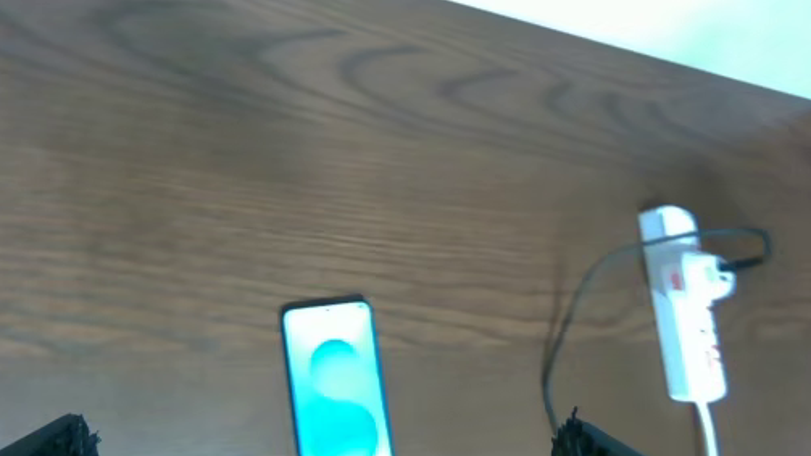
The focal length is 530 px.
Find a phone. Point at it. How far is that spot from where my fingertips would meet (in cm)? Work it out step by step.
Where the fingertips would meet: at (322, 447), depth ≈ 9.5 cm
Phone: at (329, 339), depth ≈ 40.6 cm
Forward = object depth - fingertip depth = 40.6 - 9.5 = 31.1 cm
Right of the fingertips ≈ 0.2 cm
Down from the fingertips ≈ 2.6 cm
Straight-line distance = sqrt(forward^2 + right^2 + down^2) = sqrt(31.1^2 + 0.2^2 + 2.6^2) = 31.2 cm
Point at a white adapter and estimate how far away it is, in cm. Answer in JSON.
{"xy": [690, 282], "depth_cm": 51.3}
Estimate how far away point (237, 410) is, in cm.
37.7
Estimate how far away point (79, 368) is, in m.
0.344
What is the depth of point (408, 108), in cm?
49.1
